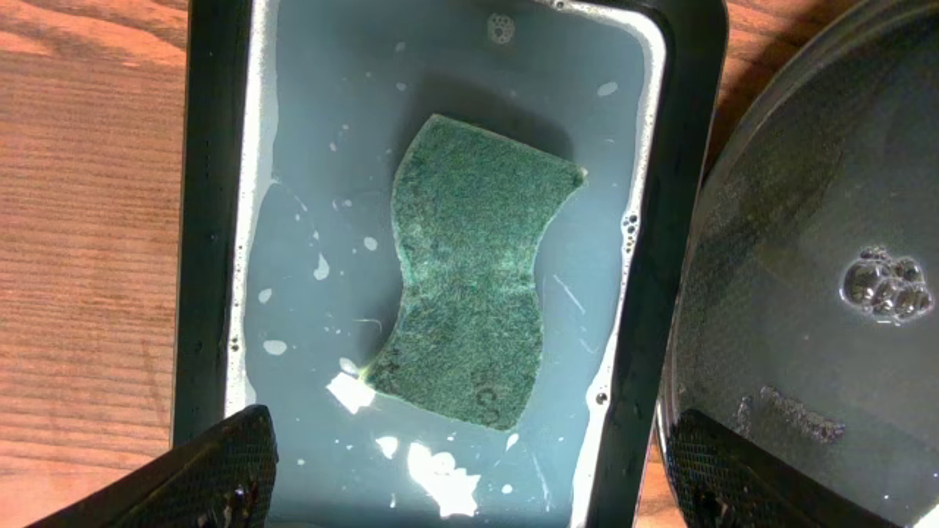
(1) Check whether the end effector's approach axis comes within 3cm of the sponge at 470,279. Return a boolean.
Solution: true
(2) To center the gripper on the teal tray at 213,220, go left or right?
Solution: From what I can see, left.
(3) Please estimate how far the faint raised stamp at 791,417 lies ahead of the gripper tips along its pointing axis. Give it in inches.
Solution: Around 4.5in forward.
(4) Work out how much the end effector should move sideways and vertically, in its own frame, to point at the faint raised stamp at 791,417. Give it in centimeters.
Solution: Go 16.5cm to the right and 10.6cm down.
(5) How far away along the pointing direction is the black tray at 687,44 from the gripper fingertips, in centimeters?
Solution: About 14.6cm along the axis.
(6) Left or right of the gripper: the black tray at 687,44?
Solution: My answer: right.
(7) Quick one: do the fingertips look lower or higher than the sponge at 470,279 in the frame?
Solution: The fingertips are lower in the frame.
